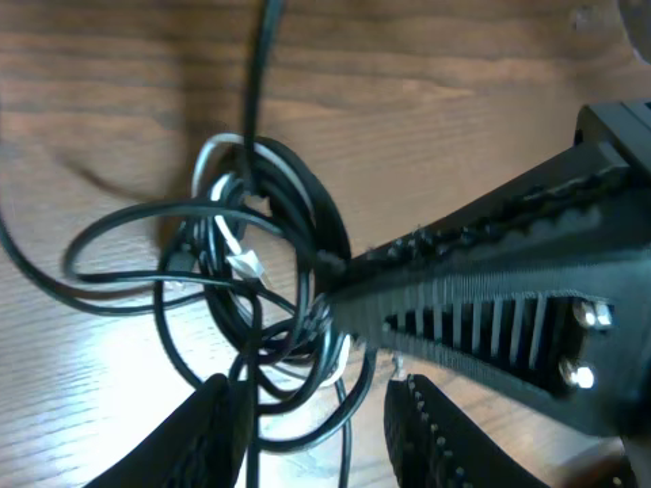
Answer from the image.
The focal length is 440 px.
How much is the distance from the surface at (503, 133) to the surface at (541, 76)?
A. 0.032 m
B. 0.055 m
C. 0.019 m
B
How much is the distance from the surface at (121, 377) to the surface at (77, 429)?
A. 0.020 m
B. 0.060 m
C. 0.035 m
C
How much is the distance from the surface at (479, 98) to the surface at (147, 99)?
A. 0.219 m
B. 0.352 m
A
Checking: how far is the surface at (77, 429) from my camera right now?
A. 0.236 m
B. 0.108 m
A
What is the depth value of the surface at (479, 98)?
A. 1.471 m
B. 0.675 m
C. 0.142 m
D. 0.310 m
D
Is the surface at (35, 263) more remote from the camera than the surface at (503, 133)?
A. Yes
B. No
B
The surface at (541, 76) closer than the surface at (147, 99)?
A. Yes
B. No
B
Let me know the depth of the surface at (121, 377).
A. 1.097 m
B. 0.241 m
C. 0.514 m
B
